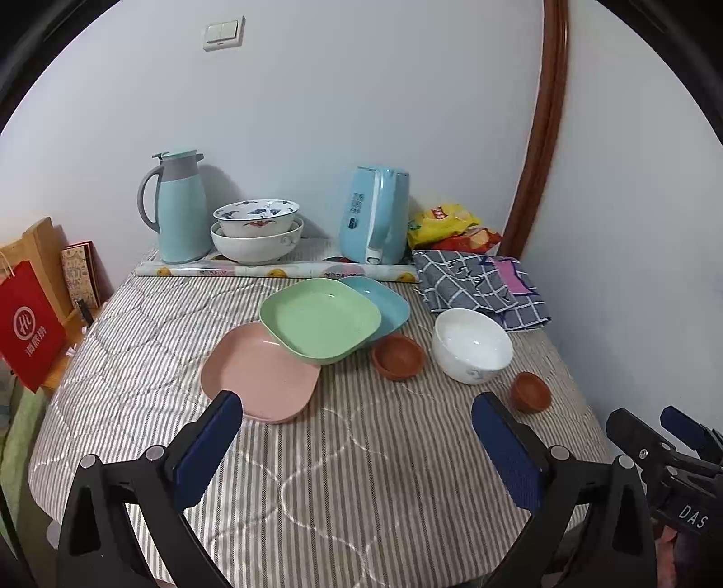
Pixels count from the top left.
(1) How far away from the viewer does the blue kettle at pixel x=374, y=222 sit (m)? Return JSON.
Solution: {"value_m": 0.454}
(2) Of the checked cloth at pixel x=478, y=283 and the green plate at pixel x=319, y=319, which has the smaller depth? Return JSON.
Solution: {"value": "green plate"}
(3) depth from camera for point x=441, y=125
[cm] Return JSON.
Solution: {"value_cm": 52.0}
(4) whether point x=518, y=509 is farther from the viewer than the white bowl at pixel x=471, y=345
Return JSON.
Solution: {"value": false}
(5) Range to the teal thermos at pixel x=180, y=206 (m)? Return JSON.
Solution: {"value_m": 0.442}
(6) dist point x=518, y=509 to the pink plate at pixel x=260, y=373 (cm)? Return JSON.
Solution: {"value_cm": 36.4}
